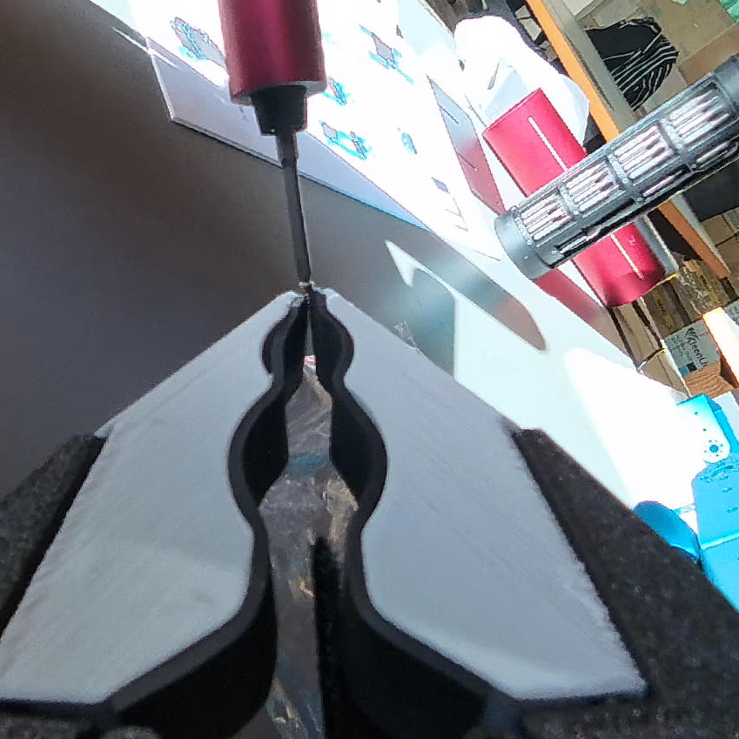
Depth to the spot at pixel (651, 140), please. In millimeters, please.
470 mm.

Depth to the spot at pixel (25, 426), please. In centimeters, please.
15.5 cm.

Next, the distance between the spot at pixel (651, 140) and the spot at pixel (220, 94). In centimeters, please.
30.0 cm.

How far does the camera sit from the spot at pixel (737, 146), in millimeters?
480 mm.

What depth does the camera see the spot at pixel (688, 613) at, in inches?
2.9 in.

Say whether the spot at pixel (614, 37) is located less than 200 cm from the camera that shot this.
No.

